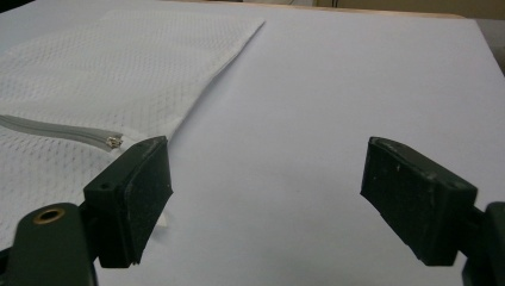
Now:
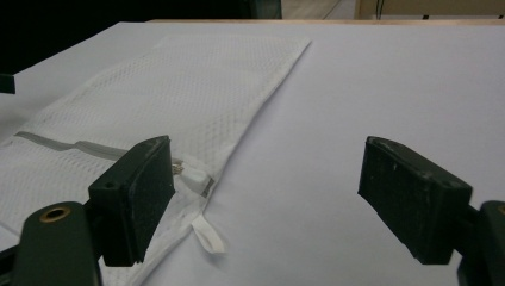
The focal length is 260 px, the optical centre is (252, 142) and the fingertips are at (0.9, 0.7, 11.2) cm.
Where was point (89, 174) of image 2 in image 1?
[11, 150]
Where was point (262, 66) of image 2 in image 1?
[214, 43]
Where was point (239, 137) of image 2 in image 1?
[187, 111]
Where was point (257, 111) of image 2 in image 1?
[207, 85]
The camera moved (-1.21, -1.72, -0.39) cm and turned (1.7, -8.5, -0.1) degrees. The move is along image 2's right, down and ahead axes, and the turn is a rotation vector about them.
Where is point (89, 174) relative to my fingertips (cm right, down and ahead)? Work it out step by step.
In image 1: (11, 150)
Lens distortion: small
Without the rotation = (11, 150) rotated by (-1.7, 8.5, 0.1) degrees = (74, 156)
Parallax in y = 156 - 174 = -18 px
Pixels from centre = 156 - 142 = 14 px
Depth = (focal length · move down - pixels from centre · move ahead) / parallax = (260 · (-1.72) - 14 · (-0.39)) / (-18) = (-447.2 - (-5.46)) / (-18) = -441.74 / (-18) = 24.5 cm
Right of the camera = (x - centre x) · depth / focal length = (89 - 252) · 24.5 / 260 = -15.4 cm
Down from the camera = (y - centre y) · depth / focal length = (174 - 142) · 24.5 / 260 = 3.0 cm
From the fingertips = (right, down, depth) - fingertips = (-15.4, 3.0, 24.5) - (0.9, 0.7, 11.2) = (-16.3, 2.3, 13.3) cm
If I closed now, would that point be between the fingertips? no
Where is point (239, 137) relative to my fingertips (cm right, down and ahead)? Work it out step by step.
In image 1: (187, 111)
Lens distortion: small
Without the rotation = (187, 111) rotated by (-1.7, 8.5, 0.1) degrees = (227, 119)
Parallax in y = 119 - 137 = -18 px
Pixels from centre = 119 - 142 = -23 px
Depth = (focal length · move down - pixels from centre · move ahead) / parallax = (260 · (-1.72) - (-23) · (-0.39)) / (-18) = (-447.2 - 8.97) / (-18) = -456.17 / (-18) = 25.3 cm
Right of the camera = (x - centre x) · depth / focal length = (239 - 252) · 25.3 / 260 = -1.3 cm
Down from the camera = (y - centre y) · depth / focal length = (137 - 142) · 25.3 / 260 = -0.5 cm
From the fingertips = (right, down, depth) - fingertips = (-1.3, -0.5, 25.3) - (0.9, 0.7, 11.2) = (-2.2, -1.2, 14.1) cm
If I closed now, would that point be between the fingertips? no
